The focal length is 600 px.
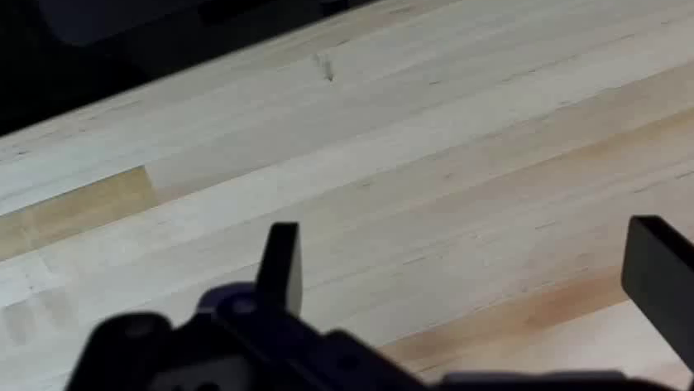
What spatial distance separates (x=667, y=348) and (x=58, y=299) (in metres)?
0.503

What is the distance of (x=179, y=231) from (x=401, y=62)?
0.715 ft

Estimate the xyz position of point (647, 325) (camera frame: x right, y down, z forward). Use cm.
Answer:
(25.0, 10.8, 50.6)

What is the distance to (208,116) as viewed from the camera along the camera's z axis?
46.0 cm

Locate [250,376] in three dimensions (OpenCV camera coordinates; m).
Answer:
(-0.017, 0.033, 0.110)

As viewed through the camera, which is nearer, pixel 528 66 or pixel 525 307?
pixel 528 66

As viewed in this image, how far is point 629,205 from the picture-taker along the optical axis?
1.586 feet

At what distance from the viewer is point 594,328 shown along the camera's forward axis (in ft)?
1.659

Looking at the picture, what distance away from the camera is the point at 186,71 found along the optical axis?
1.476ft

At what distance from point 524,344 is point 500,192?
13.1 centimetres

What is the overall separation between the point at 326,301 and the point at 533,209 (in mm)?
182

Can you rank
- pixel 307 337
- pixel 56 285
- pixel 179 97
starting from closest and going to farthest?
1. pixel 307 337
2. pixel 179 97
3. pixel 56 285

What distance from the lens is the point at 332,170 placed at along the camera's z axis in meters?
0.472

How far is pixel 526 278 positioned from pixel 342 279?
0.150 meters

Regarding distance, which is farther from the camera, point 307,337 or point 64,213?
point 64,213

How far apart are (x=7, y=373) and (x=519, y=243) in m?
0.432

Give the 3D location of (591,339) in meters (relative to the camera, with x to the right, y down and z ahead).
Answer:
(0.204, 0.119, 0.508)

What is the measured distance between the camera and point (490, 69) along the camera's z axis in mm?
457

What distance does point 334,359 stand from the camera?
0.093 meters

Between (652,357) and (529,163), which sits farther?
(652,357)

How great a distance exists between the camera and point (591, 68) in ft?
1.506

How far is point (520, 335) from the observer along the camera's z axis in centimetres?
50.5

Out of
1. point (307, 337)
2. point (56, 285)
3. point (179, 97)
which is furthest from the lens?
point (56, 285)
